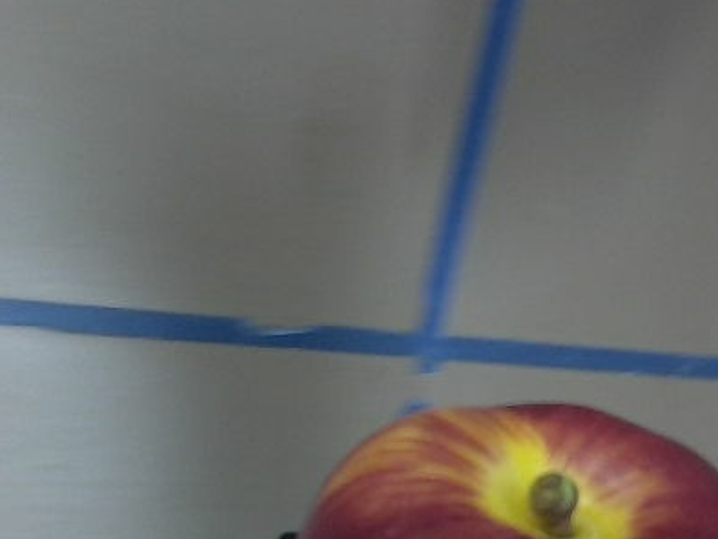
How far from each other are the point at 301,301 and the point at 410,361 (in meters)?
0.05

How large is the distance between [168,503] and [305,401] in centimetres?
6.1

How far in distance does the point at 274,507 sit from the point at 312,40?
16.8cm

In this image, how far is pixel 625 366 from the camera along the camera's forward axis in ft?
1.03

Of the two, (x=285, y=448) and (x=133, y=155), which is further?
(x=285, y=448)

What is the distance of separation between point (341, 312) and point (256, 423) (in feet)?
0.17

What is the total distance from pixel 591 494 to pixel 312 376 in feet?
0.58

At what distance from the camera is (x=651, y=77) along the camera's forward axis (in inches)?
10.79

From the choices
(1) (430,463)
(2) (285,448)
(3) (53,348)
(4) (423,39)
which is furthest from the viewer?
(2) (285,448)

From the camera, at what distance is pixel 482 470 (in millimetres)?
134

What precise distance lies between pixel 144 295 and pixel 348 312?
0.07 metres

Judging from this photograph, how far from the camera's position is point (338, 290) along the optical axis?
28.9 cm

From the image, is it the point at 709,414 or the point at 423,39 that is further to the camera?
the point at 709,414

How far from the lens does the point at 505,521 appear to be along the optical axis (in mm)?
125

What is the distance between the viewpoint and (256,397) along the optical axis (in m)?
0.30

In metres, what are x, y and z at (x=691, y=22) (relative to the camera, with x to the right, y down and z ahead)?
(0.110, -0.082, 0.269)

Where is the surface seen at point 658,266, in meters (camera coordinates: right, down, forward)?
(0.110, -0.001, 0.300)

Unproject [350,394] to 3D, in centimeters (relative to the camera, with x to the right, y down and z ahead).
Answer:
(-0.3, 4.4, 30.4)

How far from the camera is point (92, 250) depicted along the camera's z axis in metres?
0.27

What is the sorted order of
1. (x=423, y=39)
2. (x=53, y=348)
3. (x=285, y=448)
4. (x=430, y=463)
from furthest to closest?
(x=285, y=448)
(x=53, y=348)
(x=423, y=39)
(x=430, y=463)

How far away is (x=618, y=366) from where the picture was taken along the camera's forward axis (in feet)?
1.03

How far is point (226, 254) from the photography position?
0.28m

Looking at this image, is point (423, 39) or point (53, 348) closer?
point (423, 39)
